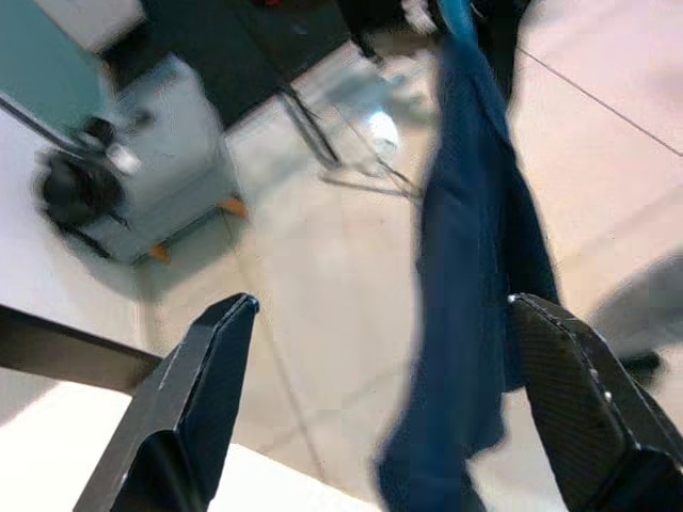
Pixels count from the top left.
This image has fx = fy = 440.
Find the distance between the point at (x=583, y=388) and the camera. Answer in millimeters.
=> approximately 76 mm
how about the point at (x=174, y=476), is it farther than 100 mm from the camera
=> no
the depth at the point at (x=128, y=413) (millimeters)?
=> approximately 74 mm
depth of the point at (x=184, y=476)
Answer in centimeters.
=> approximately 7.4 cm
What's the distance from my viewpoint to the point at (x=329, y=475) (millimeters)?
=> approximately 927 mm
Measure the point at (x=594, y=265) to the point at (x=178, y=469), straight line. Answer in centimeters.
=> approximately 101.6 cm
